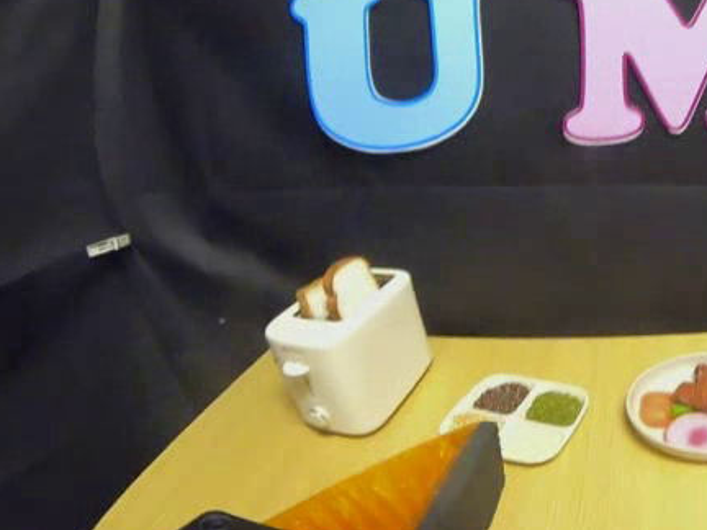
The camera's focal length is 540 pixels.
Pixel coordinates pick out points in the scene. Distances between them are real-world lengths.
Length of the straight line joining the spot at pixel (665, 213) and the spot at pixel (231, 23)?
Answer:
approx 34.1 inches
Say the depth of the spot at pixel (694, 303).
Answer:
29.2 inches from the camera.
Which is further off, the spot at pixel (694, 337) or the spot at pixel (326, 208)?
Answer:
It would be the spot at pixel (326, 208).
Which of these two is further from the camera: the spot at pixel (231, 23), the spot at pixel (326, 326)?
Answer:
That's the spot at pixel (231, 23).
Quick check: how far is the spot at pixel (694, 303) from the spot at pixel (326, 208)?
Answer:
It's about 26.1 inches.
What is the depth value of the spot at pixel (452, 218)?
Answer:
It's roughly 34.0 inches from the lens.
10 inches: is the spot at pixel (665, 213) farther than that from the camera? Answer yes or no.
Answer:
yes
